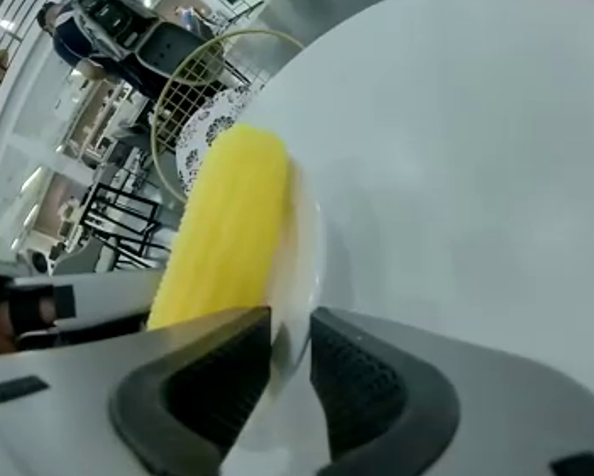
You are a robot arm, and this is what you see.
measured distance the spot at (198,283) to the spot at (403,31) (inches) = 10
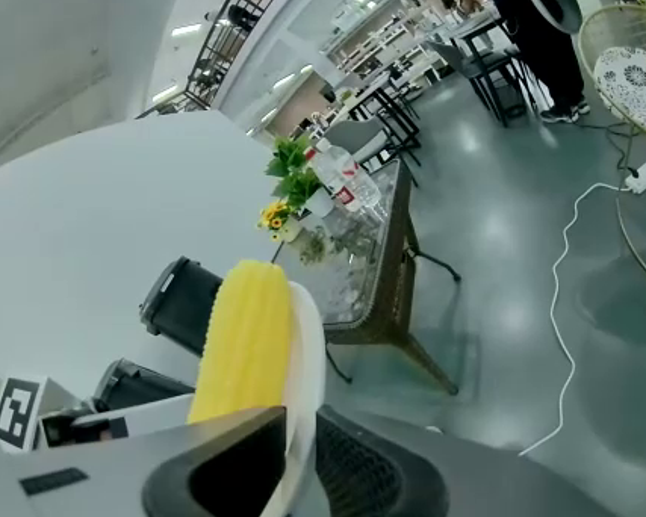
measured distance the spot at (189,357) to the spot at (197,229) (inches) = 47
